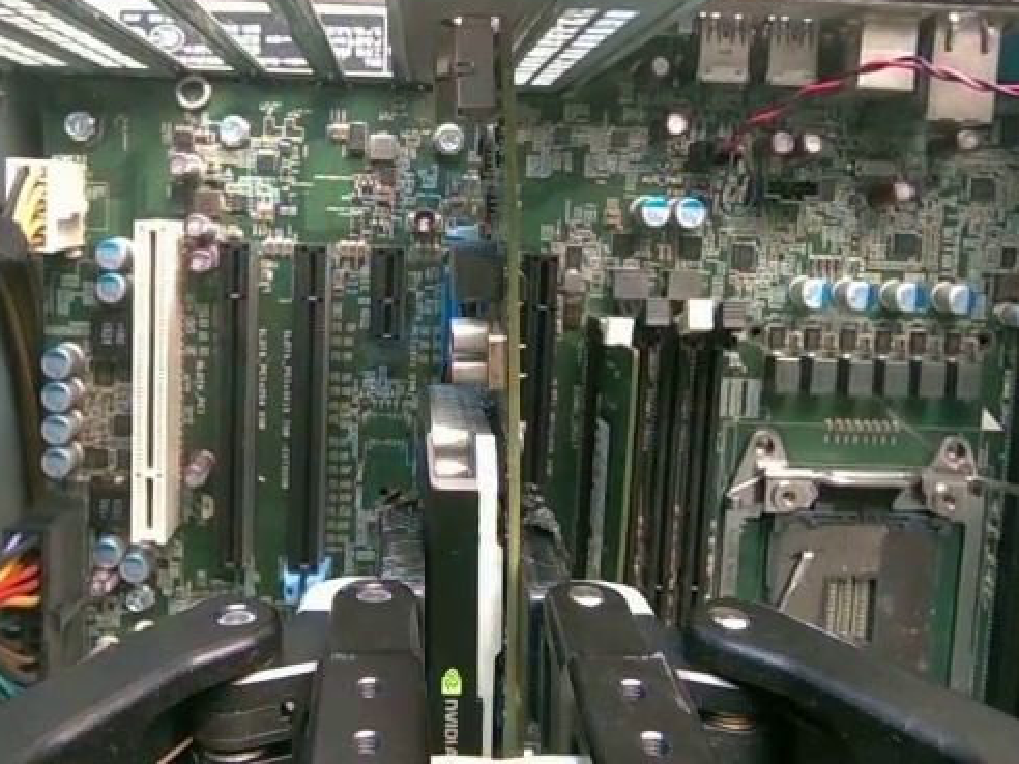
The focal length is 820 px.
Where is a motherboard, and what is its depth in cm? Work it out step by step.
Pixel: (777, 309)
Edge pixels: (47, 319), (1009, 373)
Span in the image = √((1009 - 47)² + (373 - 319)²) = 964 px
Physical span ≈ 27.2 cm
Distance = focal length · physical span / span in the image = 820 · 27.2 / 964 = 23.1 cm
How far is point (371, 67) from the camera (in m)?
0.206
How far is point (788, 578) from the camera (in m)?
0.231
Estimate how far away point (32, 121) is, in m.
0.220
